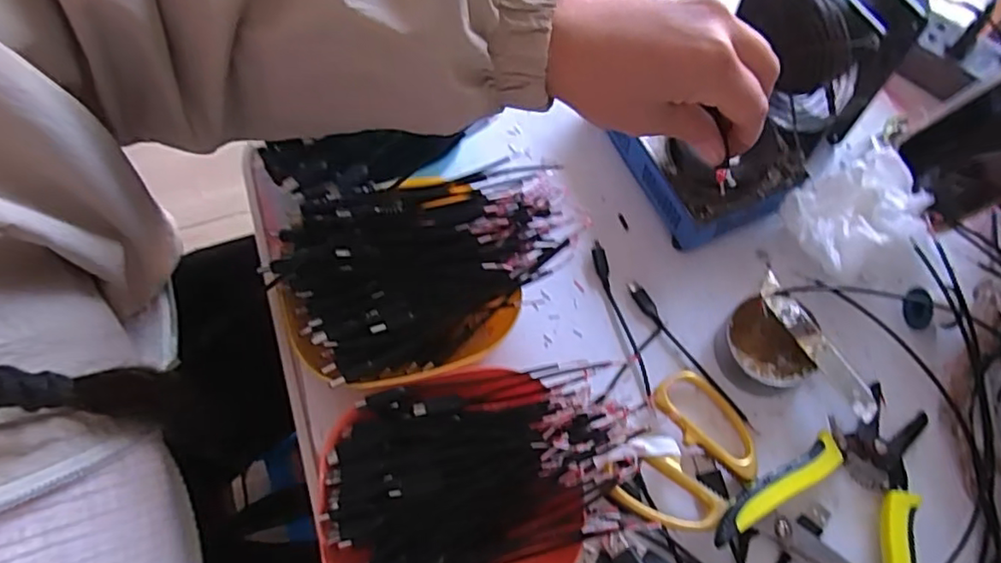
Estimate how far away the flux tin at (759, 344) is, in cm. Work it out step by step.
Endpoints: (733, 309), (796, 386)
Real size ≈ 6.5 cm
Apparent size = √((796 − 733)² + (386 − 309)²) = 99 px
Focal length ≈ 590 px
Depth = focal length × real size ÷ apparent size = 590 × 6.5 ÷ 99 = 38.7 cm
